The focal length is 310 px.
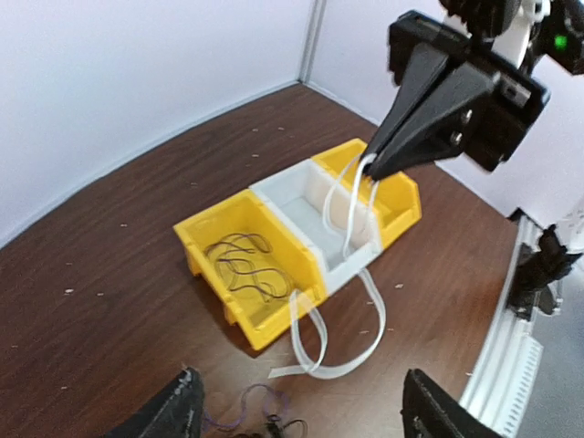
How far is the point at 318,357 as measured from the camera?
0.378m

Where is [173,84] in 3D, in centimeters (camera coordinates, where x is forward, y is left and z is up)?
(53.3, 25.2, 28.7)

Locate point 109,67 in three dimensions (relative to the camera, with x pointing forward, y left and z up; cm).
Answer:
(39.8, 32.0, 26.8)

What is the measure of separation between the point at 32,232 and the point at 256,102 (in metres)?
0.572

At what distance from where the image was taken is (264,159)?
58.4 cm

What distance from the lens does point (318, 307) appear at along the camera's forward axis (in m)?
0.422

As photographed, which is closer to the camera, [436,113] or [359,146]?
[436,113]

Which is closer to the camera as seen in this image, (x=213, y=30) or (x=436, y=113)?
(x=436, y=113)

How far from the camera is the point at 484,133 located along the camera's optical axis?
0.160m

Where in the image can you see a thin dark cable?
(242, 265)

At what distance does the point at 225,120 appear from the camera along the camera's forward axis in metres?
0.643

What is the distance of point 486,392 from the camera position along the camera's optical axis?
1.204ft

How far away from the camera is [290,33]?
2.256 feet

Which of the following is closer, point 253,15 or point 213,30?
point 213,30

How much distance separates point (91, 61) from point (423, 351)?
2.244 feet

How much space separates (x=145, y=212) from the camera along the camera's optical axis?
1.523 ft

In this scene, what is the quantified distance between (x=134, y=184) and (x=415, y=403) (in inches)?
21.58

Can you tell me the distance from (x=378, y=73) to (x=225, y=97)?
38.8 cm
